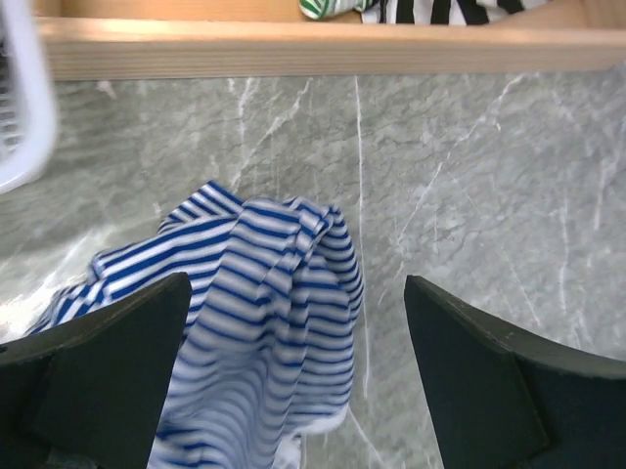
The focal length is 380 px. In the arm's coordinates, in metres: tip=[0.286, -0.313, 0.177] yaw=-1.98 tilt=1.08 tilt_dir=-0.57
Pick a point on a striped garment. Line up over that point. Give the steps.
Striped garment: pixel (261, 375)
Where the gripper would land: (280, 285)
Error right in the picture ≈ -0.004 m
Error up in the picture ≈ -0.044 m
Picture right, in the arm's axes = (cos(yaw), sin(yaw)) = (cos(-1.98), sin(-1.98)) = (-0.398, -0.917)
Picture up, in the arm's axes = (-sin(yaw), cos(yaw)) = (0.917, -0.398)
Move = error right * picture right + error up * picture up = -0.004 * (-0.398, -0.917) + (-0.044) * (0.917, -0.398) = (-0.039, 0.021) m
Target = tip + move = (0.286, -0.313) + (-0.039, 0.021) = (0.247, -0.292) m
Length of the move = sqrt((-0.039)^2 + 0.021^2) = 0.044 m
Lined up before the move (within 0.02 m)? 0.044 >= 0.02, so no
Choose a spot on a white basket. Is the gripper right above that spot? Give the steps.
White basket: pixel (29, 124)
Where the gripper would land: (280, 285)
Error right in the picture ≈ -0.122 m
Error up in the picture ≈ 0.076 m
Picture right, in the arm's axes = (cos(yaw), sin(yaw)) = (cos(-1.98), sin(-1.98)) = (-0.398, -0.917)
Picture up, in the arm's axes = (-sin(yaw), cos(yaw)) = (0.917, -0.398)
Move = error right * picture right + error up * picture up = -0.122 * (-0.398, -0.917) + 0.076 * (0.917, -0.398) = (0.118, 0.082) m
Target = tip + move = (0.286, -0.313) + (0.118, 0.082) = (0.404, -0.231) m
Length of the move = sqrt(0.118^2 + 0.082^2) = 0.144 m
Lined up (within 0.02 m)? 0.144 >= 0.02, so no
